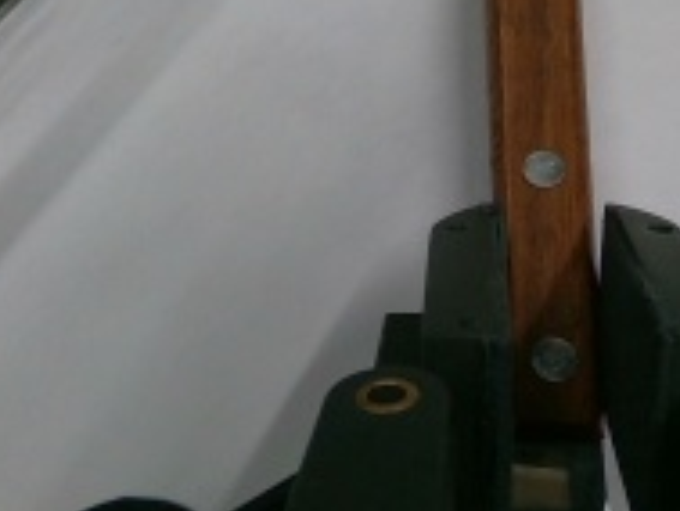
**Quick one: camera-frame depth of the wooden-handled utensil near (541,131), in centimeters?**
Approx. 9.4 cm

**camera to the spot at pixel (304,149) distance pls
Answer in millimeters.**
Approx. 133 mm

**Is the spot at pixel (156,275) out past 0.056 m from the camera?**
Yes

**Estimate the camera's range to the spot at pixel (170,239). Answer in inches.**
Approx. 5.1 in

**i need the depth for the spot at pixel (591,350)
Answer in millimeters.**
Approx. 85 mm

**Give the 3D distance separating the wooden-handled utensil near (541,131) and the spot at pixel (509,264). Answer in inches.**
Approx. 0.7 in

